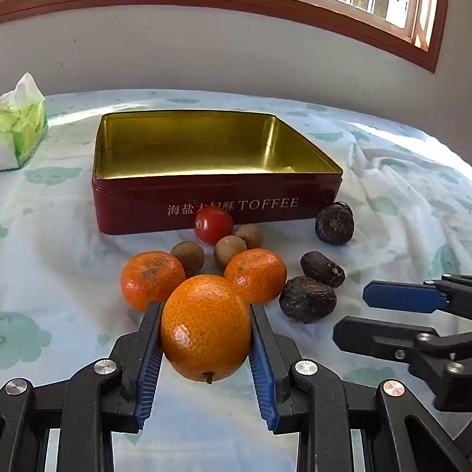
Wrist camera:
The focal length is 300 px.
The red tomato less wide than 1 cm?
=> nope
hey which is further back, the dark fruit @ 306,299 or the green tissue pack
=> the green tissue pack
Estimate the camera's range to the big orange @ 206,323. Give it in centimetres.
=> 9.6 cm
Check whether the width of the big orange @ 206,323 is under 2 cm.
=> nope
